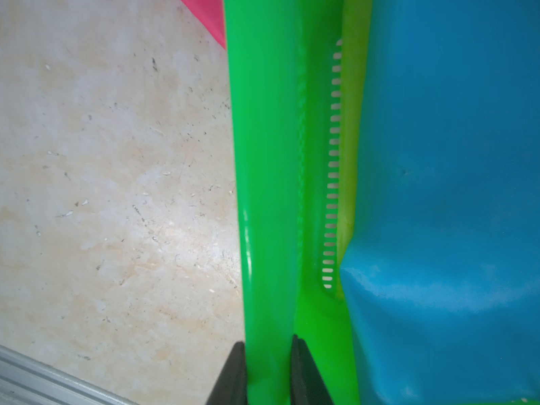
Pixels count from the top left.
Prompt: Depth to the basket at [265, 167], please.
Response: 6.5 centimetres

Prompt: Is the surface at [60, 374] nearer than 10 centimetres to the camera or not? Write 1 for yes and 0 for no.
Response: 0

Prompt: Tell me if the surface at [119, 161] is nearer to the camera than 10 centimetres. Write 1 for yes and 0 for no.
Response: 0

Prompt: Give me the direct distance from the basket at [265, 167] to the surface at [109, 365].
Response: 32.6 centimetres

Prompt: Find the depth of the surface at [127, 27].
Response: 17.5 centimetres

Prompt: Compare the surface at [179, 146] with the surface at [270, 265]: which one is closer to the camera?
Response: the surface at [270, 265]

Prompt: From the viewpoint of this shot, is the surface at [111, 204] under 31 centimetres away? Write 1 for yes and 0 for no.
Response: 1

